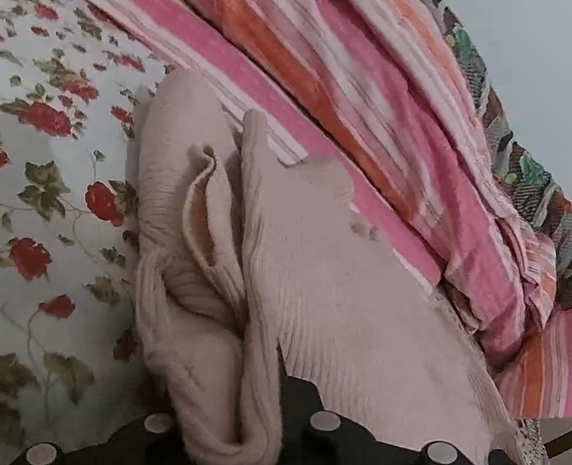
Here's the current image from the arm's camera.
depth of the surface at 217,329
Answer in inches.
4.0 in

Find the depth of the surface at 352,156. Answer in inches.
17.2 in

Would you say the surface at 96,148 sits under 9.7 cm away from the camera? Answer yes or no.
no

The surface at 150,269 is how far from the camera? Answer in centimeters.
10.5 cm

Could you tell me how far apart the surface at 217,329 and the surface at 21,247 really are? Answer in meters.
0.064 m

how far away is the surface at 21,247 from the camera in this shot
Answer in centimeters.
9.3 cm

